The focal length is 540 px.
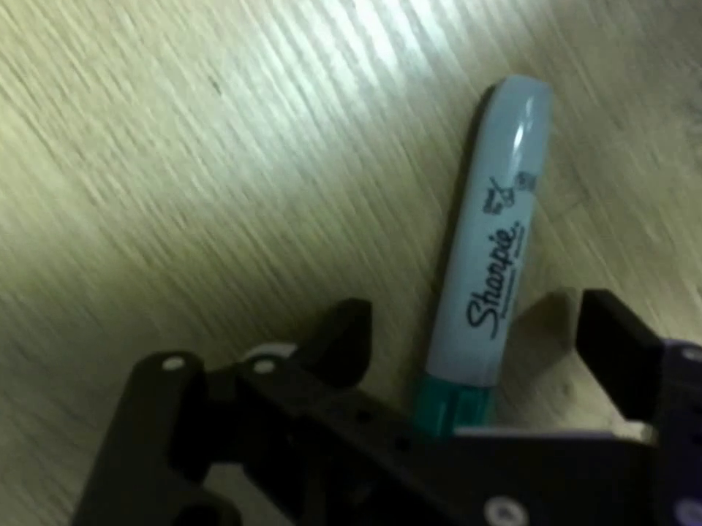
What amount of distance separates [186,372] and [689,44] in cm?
17.5

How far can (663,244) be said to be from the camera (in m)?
0.172

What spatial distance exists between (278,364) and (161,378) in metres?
0.024

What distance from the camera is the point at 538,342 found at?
167 mm

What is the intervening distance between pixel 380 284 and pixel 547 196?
5.8 centimetres

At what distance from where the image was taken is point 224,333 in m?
0.145

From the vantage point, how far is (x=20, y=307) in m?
0.134

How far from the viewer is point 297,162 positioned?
144 millimetres

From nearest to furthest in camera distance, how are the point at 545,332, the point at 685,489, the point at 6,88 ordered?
the point at 685,489 → the point at 6,88 → the point at 545,332

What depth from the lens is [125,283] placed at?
0.138 metres

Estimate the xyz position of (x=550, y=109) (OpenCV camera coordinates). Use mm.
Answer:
(55, -42, 148)

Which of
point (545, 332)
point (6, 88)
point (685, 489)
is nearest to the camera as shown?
point (685, 489)

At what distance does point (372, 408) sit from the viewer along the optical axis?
0.308 feet

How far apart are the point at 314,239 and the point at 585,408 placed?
4.12 inches

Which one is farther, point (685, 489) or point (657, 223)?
point (657, 223)

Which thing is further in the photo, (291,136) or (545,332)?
(545,332)

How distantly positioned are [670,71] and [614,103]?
0.85 inches

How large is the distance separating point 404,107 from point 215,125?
0.051 meters

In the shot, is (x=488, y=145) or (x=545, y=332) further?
(x=545, y=332)

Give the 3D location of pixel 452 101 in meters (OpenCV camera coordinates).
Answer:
(0.029, -0.046, 0.152)

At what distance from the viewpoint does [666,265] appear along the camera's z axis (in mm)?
173

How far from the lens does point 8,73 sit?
0.128 meters

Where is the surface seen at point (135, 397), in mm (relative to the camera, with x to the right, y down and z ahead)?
(-41, 26, 103)
